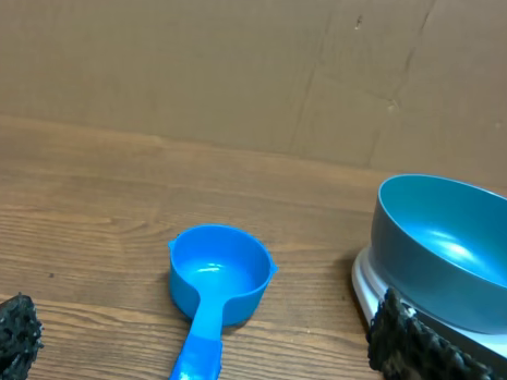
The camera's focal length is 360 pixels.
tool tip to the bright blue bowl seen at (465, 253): 378 millimetres
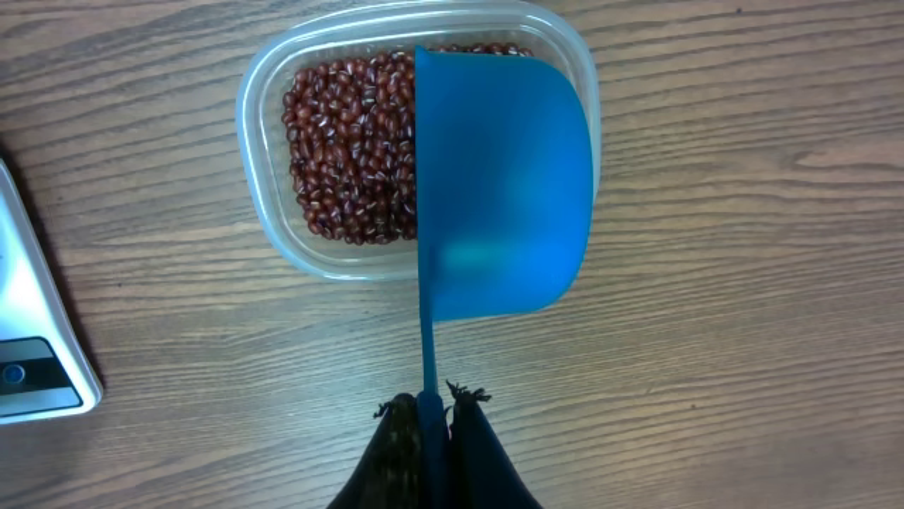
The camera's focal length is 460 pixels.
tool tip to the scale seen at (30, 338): 300 millimetres
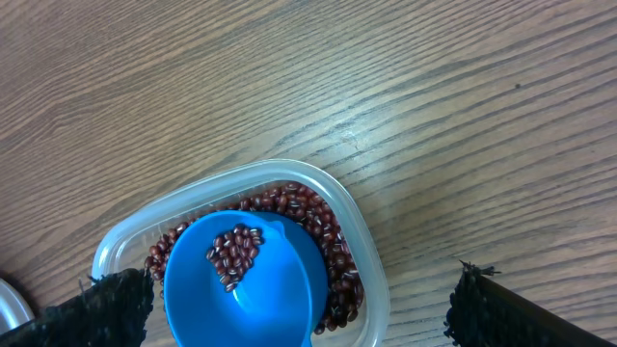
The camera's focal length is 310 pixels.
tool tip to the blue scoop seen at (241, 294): 123 millimetres
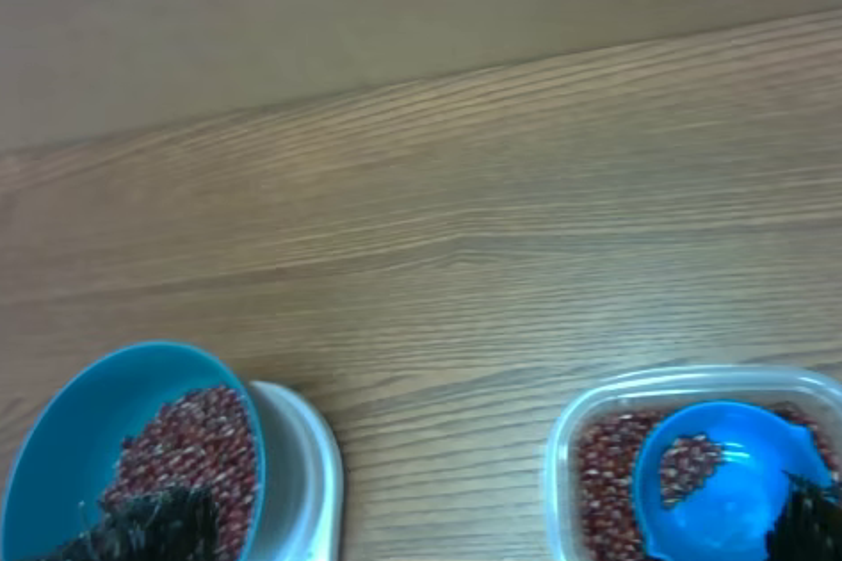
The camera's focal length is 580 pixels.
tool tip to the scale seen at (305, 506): 295 millimetres
